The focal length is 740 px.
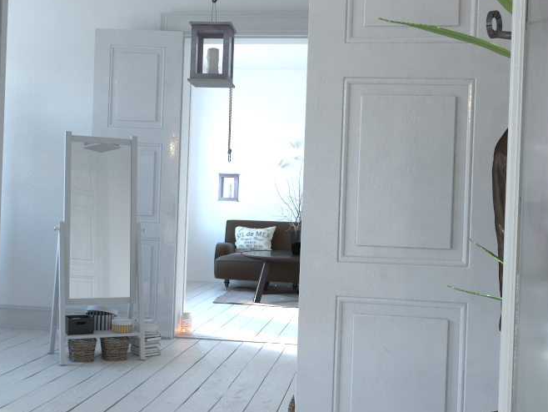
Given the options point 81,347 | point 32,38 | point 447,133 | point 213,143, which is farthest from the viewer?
point 213,143

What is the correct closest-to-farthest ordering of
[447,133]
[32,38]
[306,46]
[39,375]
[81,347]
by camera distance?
[447,133]
[39,375]
[81,347]
[32,38]
[306,46]

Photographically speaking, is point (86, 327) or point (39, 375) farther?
point (86, 327)

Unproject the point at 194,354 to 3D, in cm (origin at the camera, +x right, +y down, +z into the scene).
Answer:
(-55, 103, 512)

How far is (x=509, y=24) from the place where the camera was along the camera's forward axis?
235 centimetres

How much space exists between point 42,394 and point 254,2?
10.7 ft

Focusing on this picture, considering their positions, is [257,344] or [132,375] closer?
[132,375]

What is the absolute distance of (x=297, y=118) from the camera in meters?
9.58

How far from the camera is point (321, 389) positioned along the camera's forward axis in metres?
2.44

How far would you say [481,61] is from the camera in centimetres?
237

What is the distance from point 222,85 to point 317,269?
1917 millimetres

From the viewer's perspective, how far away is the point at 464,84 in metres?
2.38

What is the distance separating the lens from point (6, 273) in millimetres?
5910

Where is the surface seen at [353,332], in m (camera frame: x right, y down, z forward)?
(0.26, 0.41, 2.42)

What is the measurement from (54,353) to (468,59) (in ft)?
12.0

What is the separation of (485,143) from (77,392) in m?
2.69

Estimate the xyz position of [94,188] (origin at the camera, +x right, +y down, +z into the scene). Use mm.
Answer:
(-1201, -120, 4928)

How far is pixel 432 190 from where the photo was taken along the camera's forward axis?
2.39 metres

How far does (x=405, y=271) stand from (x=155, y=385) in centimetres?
229

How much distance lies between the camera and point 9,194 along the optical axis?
233 inches

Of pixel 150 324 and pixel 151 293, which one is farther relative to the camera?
pixel 151 293

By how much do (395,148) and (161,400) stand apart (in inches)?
86.0

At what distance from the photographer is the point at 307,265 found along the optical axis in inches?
96.2
